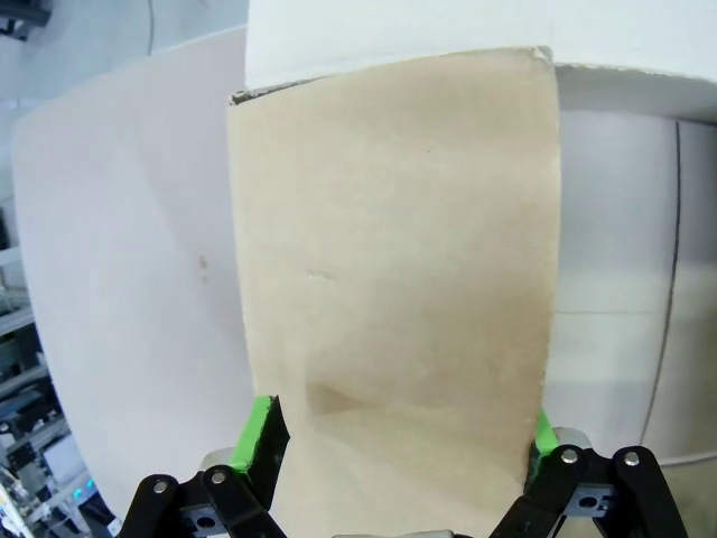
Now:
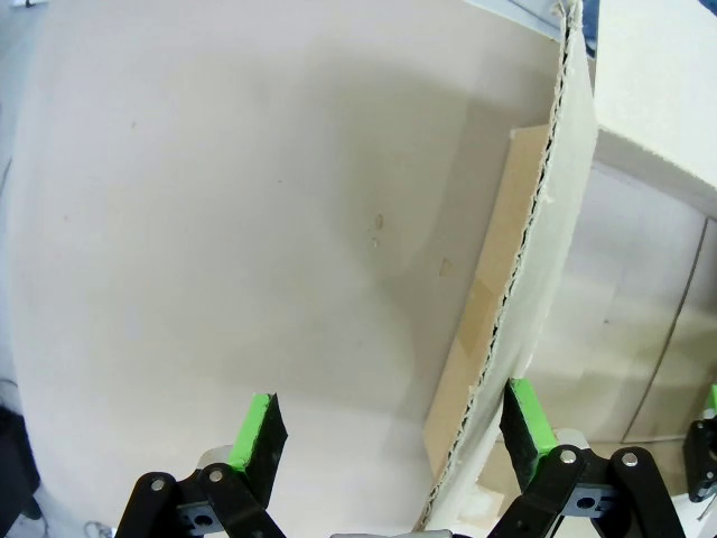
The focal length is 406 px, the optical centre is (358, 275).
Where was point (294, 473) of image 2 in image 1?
hidden
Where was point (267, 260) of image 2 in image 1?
[151, 310]
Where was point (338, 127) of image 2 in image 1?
[157, 192]
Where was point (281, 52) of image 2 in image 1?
[115, 149]
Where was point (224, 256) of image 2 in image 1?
[129, 311]
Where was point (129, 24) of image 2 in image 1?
[47, 161]
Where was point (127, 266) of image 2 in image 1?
[89, 328]
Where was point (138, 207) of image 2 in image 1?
[82, 286]
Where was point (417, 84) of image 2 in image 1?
[194, 131]
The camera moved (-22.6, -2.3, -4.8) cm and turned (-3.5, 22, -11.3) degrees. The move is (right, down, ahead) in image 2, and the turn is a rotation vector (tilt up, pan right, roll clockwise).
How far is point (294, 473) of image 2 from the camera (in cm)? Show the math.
Same point in image 1: hidden, so can't triangulate
Depth by eye ≈ 33.8 cm
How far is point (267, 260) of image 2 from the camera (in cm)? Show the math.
Same point in image 1: (151, 310)
Lens distortion: too large to triangulate
Depth by eye ≈ 28.0 cm
